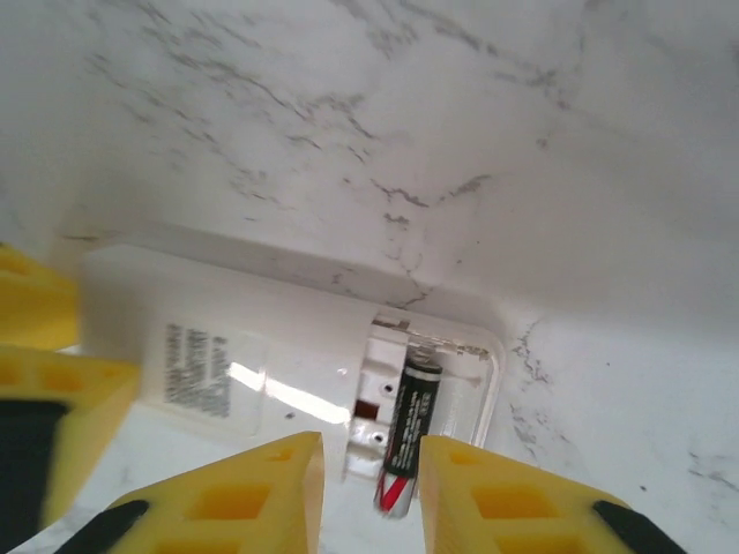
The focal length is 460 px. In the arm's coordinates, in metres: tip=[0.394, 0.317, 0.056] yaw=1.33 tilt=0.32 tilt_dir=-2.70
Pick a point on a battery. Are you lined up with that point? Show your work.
Battery: at (422, 374)
Going straight down, the gripper lands at: (395, 396)
Offset right in the picture ≈ 0.007 m
Offset up in the picture ≈ 0.007 m
Picture right, in the arm's axes = (cos(yaw), sin(yaw)) = (cos(1.33), sin(1.33)) = (0.238, 0.971)
Picture up, in the arm's axes = (-sin(yaw), cos(yaw)) = (-0.971, 0.238)
Move = offset right × picture right + offset up × picture up = 0.007 × (0.238, 0.971) + 0.007 × (-0.971, 0.238) = (-0.005, 0.008) m
Target = tip + move = (0.394, 0.317) + (-0.005, 0.008) = (0.389, 0.325) m
Distance to move = √((-0.005)² + 0.008²) = 0.009 m
Lined up (within 0.02 m)? 0.009 < 0.02, so yes
